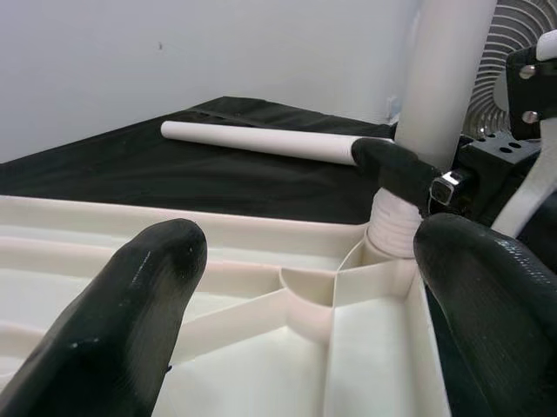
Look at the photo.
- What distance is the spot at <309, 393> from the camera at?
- about 0.161 meters
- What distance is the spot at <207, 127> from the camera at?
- about 0.406 meters
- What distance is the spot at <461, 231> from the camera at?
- about 0.084 meters
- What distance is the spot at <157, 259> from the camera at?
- about 0.073 meters
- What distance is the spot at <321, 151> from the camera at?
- about 0.356 meters
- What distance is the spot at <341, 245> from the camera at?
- about 0.237 meters
